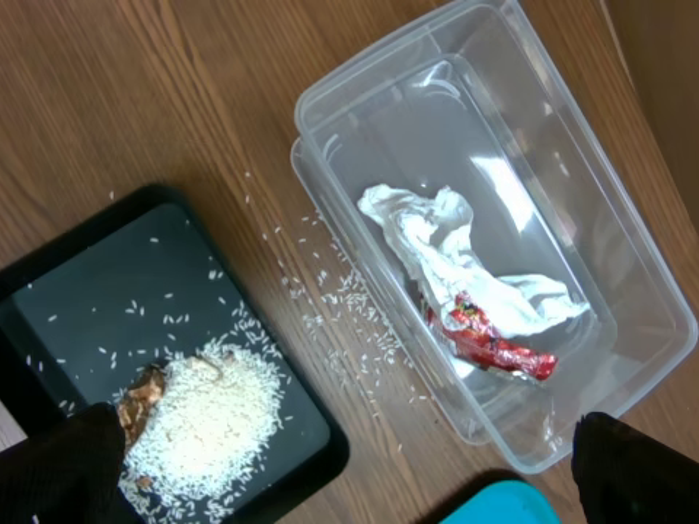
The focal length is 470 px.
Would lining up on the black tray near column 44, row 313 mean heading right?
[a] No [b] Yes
a
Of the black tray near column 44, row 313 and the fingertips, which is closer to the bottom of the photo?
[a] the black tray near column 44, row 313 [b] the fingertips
b
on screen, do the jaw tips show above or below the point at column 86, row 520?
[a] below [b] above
b
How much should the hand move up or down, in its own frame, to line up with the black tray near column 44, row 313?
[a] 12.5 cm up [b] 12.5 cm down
b
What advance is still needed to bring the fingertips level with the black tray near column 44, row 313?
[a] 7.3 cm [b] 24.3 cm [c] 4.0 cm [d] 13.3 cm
b
